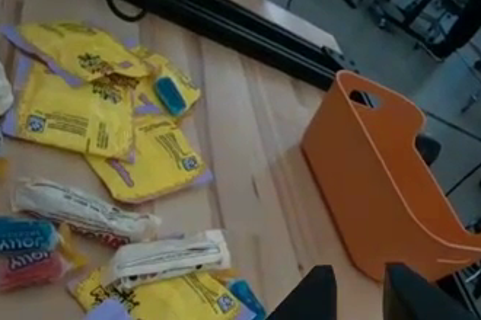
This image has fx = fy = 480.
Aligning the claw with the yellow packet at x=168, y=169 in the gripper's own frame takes 10.6 cm left and 3.9 cm down.
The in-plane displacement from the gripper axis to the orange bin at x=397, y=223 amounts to 6.1 cm right and 8.7 cm down.
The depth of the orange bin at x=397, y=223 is 36.5 cm.
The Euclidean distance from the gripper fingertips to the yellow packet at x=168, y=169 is 25.0 cm.
